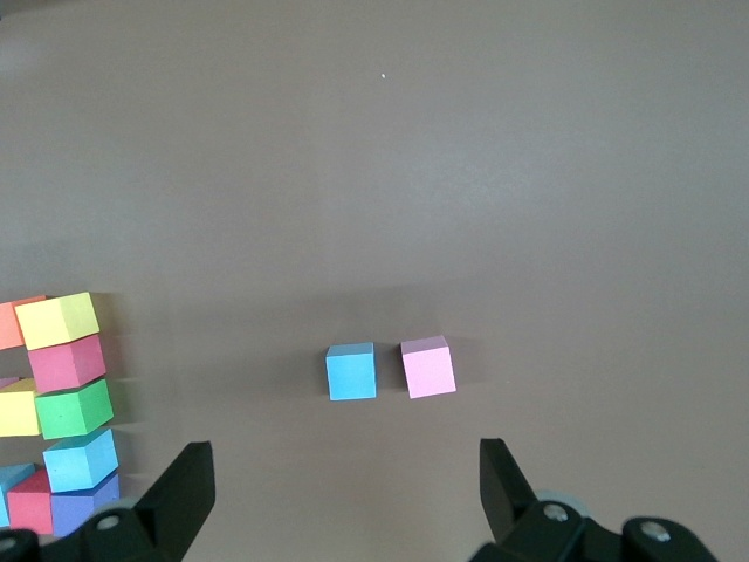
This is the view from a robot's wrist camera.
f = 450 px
> what depth is the yellow block at (19, 420) at
Round it. Write numbers in words.
Twenty-four inches.
> Would the blue block at (352, 379) go between two walls 1.5 inches apart?
Nope.
> How far apart are the pink block at (68, 365) and the blue block at (352, 379) in real space, point to point? Round it. Write numbers in words.
Fifteen inches.
